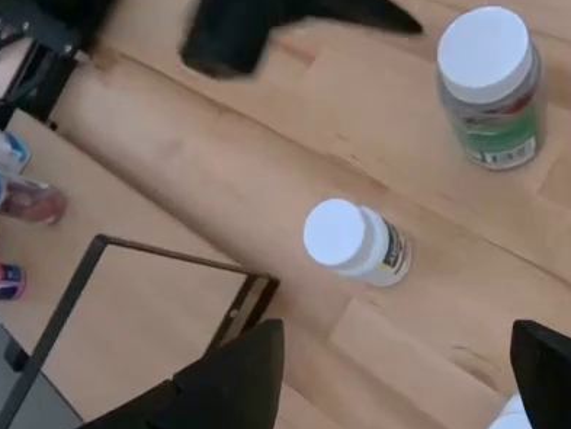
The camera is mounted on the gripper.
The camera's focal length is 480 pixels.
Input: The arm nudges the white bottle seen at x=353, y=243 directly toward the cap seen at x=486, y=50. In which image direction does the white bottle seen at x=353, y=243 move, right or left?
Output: Right
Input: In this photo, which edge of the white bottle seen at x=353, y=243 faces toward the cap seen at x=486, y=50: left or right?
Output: Right
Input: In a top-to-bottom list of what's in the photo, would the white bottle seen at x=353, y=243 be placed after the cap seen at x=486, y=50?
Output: Yes
